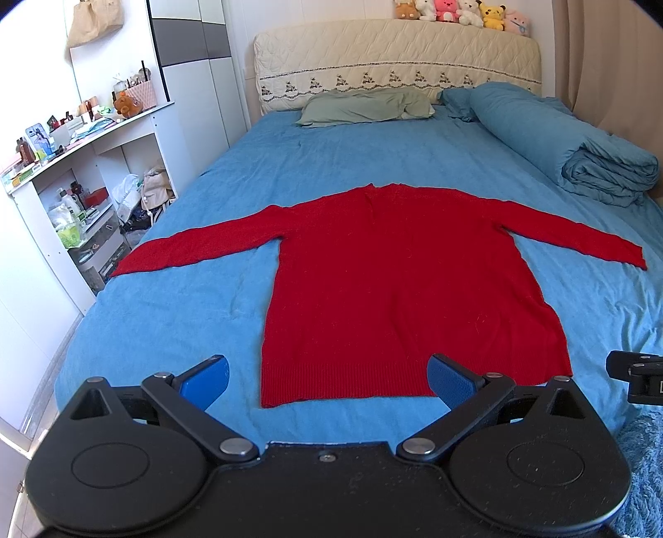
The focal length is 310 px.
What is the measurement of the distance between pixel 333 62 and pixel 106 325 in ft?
5.449

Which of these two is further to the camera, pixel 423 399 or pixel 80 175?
pixel 80 175

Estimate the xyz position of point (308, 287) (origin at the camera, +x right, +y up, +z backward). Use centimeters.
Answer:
(-3.3, -0.6, -45.5)

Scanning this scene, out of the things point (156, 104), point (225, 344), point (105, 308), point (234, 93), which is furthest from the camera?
point (234, 93)

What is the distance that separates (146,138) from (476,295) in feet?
4.262

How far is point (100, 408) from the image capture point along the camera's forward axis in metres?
0.072

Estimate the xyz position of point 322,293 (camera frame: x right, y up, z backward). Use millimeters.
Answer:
(-12, -14, -443)

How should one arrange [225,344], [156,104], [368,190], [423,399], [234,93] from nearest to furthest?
[423,399]
[225,344]
[368,190]
[156,104]
[234,93]

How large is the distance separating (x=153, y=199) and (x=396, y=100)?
3.793 ft

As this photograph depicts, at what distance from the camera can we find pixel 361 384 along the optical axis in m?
0.327

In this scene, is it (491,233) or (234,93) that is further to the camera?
(234,93)

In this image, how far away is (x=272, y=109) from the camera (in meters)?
1.568

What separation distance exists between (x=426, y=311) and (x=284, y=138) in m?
1.027

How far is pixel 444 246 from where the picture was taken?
1.624ft

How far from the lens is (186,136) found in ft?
3.521

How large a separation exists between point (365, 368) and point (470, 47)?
5.983ft

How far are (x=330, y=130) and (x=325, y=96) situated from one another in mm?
363

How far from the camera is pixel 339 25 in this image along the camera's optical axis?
48.62 inches

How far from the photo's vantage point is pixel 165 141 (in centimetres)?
94.6

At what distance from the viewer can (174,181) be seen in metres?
1.020

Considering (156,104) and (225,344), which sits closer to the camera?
(225,344)

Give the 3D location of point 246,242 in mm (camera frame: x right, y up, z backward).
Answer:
(-163, 81, -574)

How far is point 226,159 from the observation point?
100.9 centimetres
